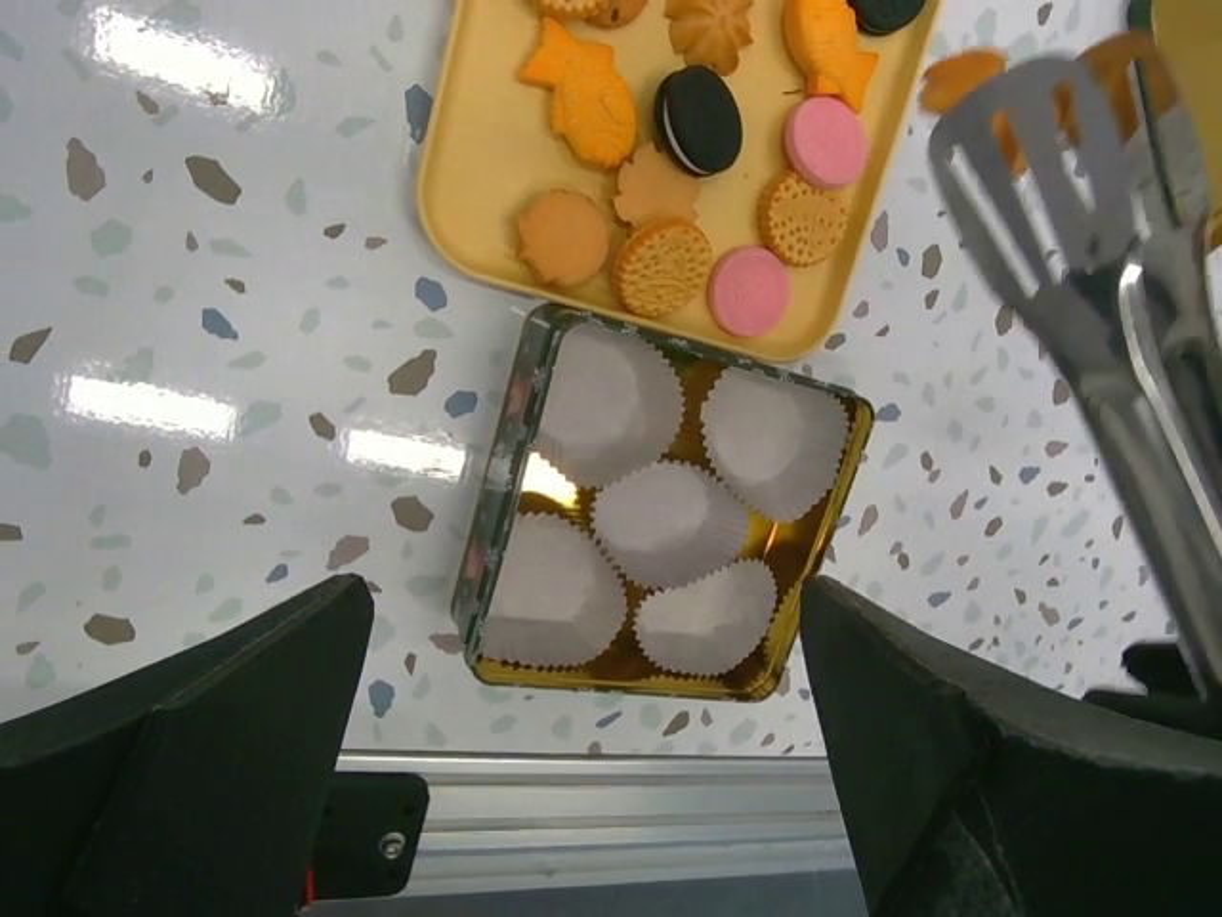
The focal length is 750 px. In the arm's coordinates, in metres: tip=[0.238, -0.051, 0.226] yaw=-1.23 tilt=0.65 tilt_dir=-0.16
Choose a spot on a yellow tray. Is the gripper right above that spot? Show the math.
Yellow tray: at (493, 153)
Going straight down, the gripper lands at: (440, 394)
Gap right in the picture ≈ 0.027 m
Gap up in the picture ≈ 0.104 m
Picture right, in the arm's axes = (cos(yaw), sin(yaw)) = (cos(-1.23), sin(-1.23)) = (0.334, -0.942)
Picture up, in the arm's axes = (-sin(yaw), cos(yaw)) = (0.942, 0.334)
Move = gap right * picture right + gap up * picture up = 0.027 * (0.334, -0.942) + 0.104 * (0.942, 0.334) = (0.107, 0.009) m
Target = tip + move = (0.238, -0.051) + (0.107, 0.009) = (0.345, -0.042) m
Length of the move = sqrt(0.107^2 + 0.009^2) = 0.107 m
Lined up (within 0.02 m)? 0.107 >= 0.02, so no
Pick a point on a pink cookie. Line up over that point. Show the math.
Pink cookie: at (825, 138)
Going straight down, the gripper lands at: (440, 394)
Gap right in the picture ≈ 0.186 m
Gap up in the picture ≈ 0.117 m
Picture right, in the arm's axes = (cos(yaw), sin(yaw)) = (cos(-1.23), sin(-1.23)) = (0.334, -0.942)
Picture up, in the arm's axes = (-sin(yaw), cos(yaw)) = (0.942, 0.334)
Move = gap right * picture right + gap up * picture up = 0.186 * (0.334, -0.942) + 0.117 * (0.942, 0.334) = (0.172, -0.136) m
Target = tip + move = (0.238, -0.051) + (0.172, -0.136) = (0.410, -0.187) m
Length of the move = sqrt(0.172^2 + (-0.136)^2) = 0.219 m
Lined up already (within 0.02 m)? 0.219 >= 0.02, so no
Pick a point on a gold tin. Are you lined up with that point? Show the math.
Gold tin: at (520, 482)
Going straight down, the gripper lands at: (440, 394)
Gap right in the picture ≈ 0.024 m
Gap up in the picture ≈ -0.030 m
Picture right, in the arm's axes = (cos(yaw), sin(yaw)) = (cos(-1.23), sin(-1.23)) = (0.334, -0.942)
Picture up, in the arm's axes = (-sin(yaw), cos(yaw)) = (0.942, 0.334)
Move = gap right * picture right + gap up * picture up = 0.024 * (0.334, -0.942) + (-0.030) * (0.942, 0.334) = (-0.020, -0.033) m
Target = tip + move = (0.238, -0.051) + (-0.020, -0.033) = (0.218, -0.084) m
Length of the move = sqrt((-0.020)^2 + (-0.033)^2) = 0.039 m
Lined up (within 0.02 m)? 0.039 >= 0.02, so no
